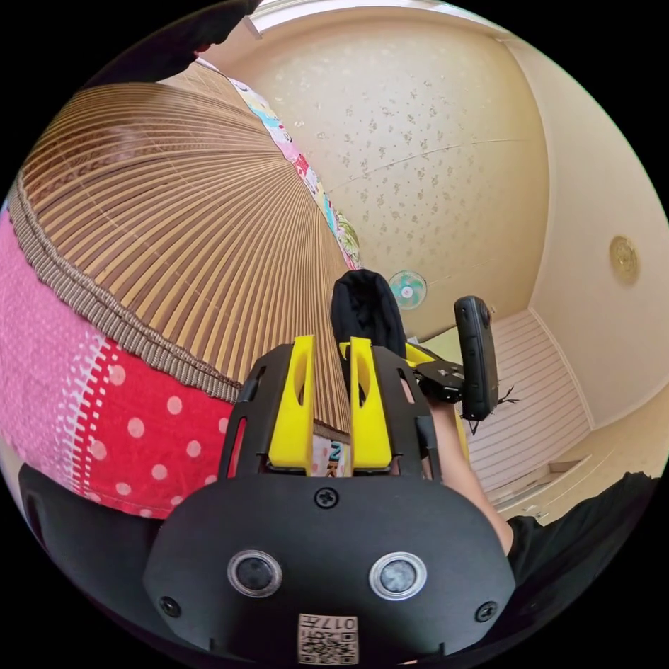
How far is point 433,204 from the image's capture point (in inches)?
58.37

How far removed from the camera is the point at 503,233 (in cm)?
163.0

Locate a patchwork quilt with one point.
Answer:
(127, 420)

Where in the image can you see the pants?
(364,311)

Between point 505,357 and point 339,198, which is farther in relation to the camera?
point 505,357

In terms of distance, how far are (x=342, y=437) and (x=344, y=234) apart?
130.9 centimetres

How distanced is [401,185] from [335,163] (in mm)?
575

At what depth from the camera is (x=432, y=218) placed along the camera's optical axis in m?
1.588

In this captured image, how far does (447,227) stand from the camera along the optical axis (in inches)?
64.94

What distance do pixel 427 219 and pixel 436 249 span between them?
36.9 centimetres

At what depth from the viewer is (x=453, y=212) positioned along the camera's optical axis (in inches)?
60.13

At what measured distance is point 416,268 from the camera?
6.568 ft

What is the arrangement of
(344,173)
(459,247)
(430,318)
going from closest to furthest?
(344,173)
(459,247)
(430,318)

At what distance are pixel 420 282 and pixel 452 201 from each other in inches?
34.32

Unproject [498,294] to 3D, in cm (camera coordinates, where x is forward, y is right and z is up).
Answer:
(232.1, 238.5, 61.6)

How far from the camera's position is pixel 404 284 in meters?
1.786

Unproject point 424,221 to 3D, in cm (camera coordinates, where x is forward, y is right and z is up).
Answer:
(161.5, 84.1, 106.8)

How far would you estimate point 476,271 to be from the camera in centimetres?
204.1

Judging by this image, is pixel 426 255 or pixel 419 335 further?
pixel 419 335
